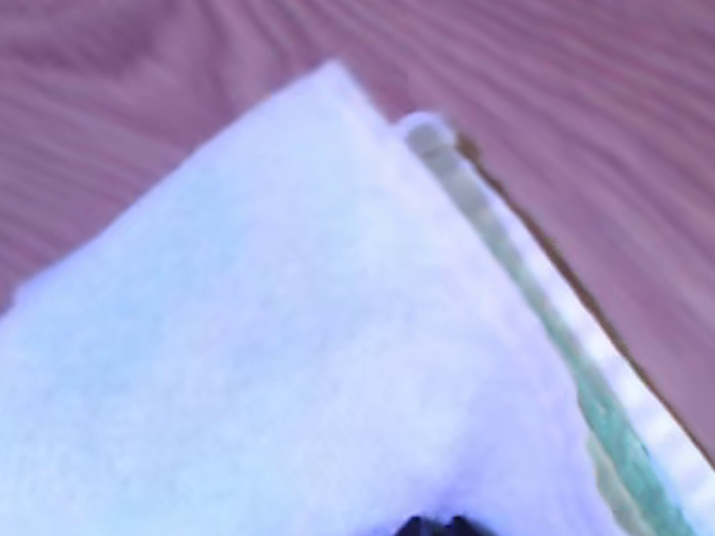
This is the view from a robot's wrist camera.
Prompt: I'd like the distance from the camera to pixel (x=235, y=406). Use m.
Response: 0.152

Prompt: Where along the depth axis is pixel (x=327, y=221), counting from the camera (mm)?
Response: 161

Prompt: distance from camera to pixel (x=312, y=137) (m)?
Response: 0.170

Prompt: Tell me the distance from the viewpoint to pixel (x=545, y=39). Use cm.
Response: 16.8

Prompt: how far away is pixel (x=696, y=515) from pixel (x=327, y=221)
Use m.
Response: 0.074

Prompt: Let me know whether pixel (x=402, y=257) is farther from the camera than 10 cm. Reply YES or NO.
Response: YES

